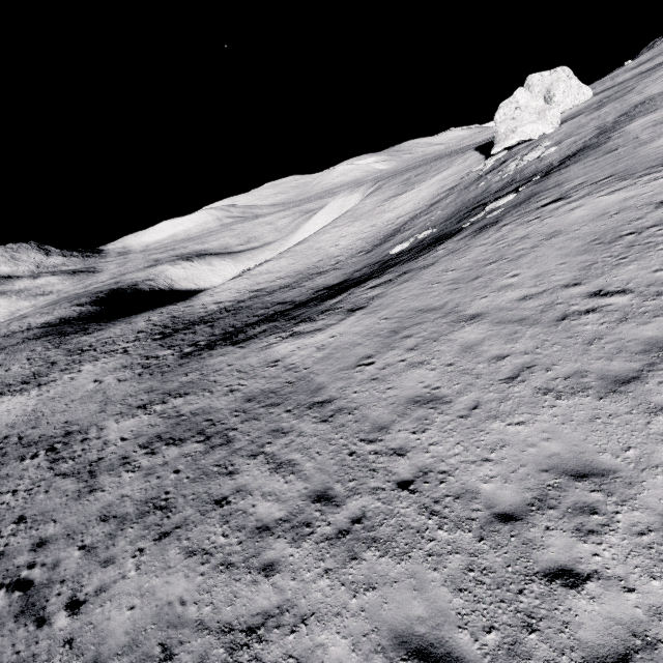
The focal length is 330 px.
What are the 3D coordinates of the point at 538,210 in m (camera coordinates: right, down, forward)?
(10.94, -6.39, 17.55)

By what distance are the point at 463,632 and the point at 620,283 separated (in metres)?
10.4

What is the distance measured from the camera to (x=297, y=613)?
6.52m

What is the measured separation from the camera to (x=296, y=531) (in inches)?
319

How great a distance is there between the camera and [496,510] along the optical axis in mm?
6512

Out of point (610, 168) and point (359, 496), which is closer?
point (359, 496)

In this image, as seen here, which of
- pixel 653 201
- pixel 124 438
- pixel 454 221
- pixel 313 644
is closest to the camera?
pixel 313 644

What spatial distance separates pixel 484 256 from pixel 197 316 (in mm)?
37712

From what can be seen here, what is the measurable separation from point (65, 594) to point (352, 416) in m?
9.56

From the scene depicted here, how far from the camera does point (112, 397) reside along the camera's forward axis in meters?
24.7

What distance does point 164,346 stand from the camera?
3475 centimetres

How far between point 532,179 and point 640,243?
16155mm

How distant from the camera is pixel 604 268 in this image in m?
11.0

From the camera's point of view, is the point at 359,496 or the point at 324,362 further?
the point at 324,362

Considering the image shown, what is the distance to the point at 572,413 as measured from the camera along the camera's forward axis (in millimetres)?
7422

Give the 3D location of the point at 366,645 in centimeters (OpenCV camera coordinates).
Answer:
(59, 532, 561)

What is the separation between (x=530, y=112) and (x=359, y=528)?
49160mm

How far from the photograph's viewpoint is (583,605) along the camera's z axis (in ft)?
16.0

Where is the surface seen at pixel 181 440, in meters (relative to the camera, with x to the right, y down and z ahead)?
(-6.59, 4.81, 14.59)

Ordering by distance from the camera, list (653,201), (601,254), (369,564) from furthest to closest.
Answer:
(653,201)
(601,254)
(369,564)

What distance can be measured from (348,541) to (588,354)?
7.53m

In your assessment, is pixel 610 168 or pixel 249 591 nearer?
pixel 249 591

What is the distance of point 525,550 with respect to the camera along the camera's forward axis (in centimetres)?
575
